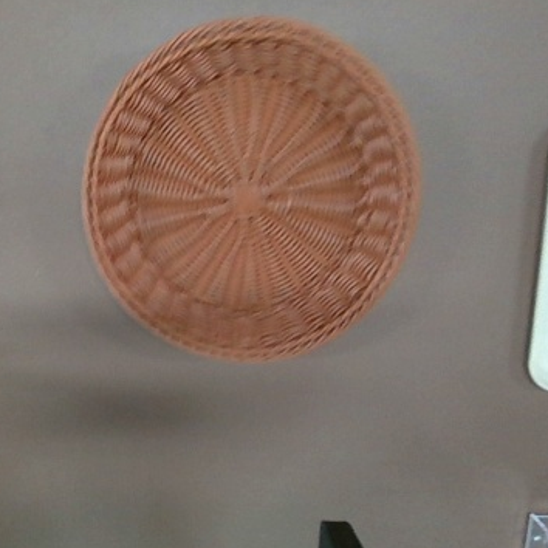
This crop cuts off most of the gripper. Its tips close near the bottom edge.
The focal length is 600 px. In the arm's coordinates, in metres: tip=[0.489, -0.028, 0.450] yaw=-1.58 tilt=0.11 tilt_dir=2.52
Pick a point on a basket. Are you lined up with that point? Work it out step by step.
Basket: at (250, 189)
Spot straight below the gripper: (204, 277)
Error right in the image ≈ 0.042 m
Error up in the image ≈ 0.083 m
Image right, in the arm's axes = (cos(yaw), sin(yaw)) = (cos(-1.58), sin(-1.58)) = (-0.009, -1.000)
Image up, in the arm's axes = (-sin(yaw), cos(yaw)) = (1.000, -0.009)
Move = error right × image right + error up × image up = 0.042 × (-0.009, -1.000) + 0.083 × (1.000, -0.009) = (0.083, -0.043) m
New position = tip + move = (0.489, -0.028) + (0.083, -0.043) = (0.572, -0.071) m
Distance to move = √(0.083² + (-0.043)²) = 0.093 m
Lined up (within 0.02 m)? 0.093 ≥ 0.02, so no
